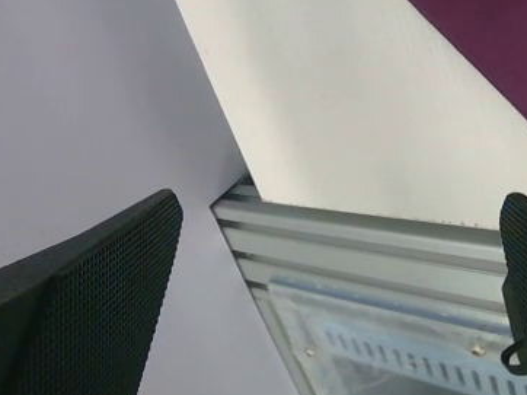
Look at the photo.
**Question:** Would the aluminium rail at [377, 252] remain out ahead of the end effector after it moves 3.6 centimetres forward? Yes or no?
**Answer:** Yes.

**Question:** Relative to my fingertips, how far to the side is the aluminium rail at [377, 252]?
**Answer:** From here, 0.021 metres right.

